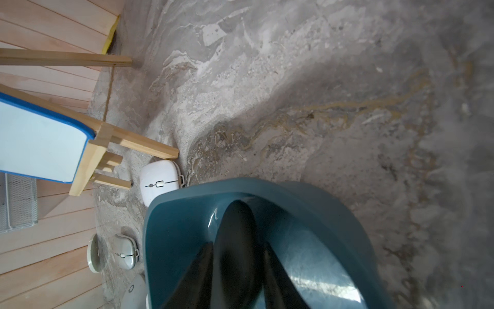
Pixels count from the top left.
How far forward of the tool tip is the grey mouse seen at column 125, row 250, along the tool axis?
16 cm
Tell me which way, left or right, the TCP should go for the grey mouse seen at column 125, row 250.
left
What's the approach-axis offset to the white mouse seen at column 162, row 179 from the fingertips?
12 cm
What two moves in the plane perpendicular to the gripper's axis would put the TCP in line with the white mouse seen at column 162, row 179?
left by 10 cm and down by 4 cm
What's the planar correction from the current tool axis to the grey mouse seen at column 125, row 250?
left by 22 cm and down by 23 cm
